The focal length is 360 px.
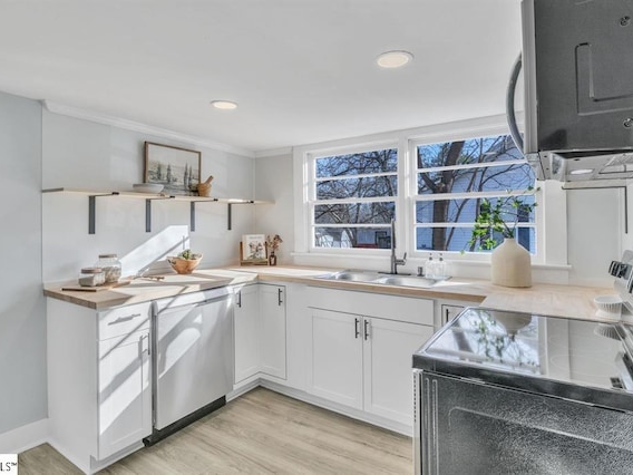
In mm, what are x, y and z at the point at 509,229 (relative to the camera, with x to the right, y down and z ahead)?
(1352, -59, 2536)

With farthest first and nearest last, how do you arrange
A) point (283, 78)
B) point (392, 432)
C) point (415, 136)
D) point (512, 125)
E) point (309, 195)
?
1. point (309, 195)
2. point (415, 136)
3. point (392, 432)
4. point (283, 78)
5. point (512, 125)

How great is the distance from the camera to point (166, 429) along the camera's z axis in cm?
227

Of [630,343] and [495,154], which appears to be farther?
[495,154]

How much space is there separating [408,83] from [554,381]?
1.65 m

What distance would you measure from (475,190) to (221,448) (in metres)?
2.55

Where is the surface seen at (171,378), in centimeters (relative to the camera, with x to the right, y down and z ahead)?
(-93, 90, 228)

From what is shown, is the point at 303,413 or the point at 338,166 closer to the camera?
the point at 303,413

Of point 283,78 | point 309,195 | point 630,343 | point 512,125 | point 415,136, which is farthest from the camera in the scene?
point 309,195

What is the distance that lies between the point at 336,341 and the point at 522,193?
169cm

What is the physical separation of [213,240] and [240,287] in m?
0.80

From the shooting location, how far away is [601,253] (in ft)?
7.54

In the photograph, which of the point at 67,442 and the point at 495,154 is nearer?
the point at 67,442

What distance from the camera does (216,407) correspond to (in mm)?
2631

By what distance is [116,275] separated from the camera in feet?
7.80

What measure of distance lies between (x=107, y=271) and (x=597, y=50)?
259 cm

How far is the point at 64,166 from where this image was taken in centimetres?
234

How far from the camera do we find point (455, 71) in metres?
1.87

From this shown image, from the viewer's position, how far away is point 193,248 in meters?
3.22

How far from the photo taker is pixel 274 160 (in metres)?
3.73

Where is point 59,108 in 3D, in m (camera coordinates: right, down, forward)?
(-1.66, -0.83, 2.28)

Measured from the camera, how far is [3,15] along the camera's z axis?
1.33 m

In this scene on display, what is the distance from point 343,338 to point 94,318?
60.8 inches
